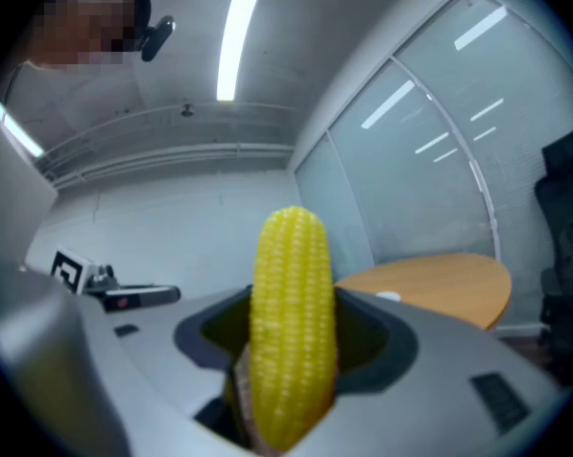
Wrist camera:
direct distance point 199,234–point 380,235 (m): 2.40
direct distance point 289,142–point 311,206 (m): 1.33
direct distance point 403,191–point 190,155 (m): 2.65
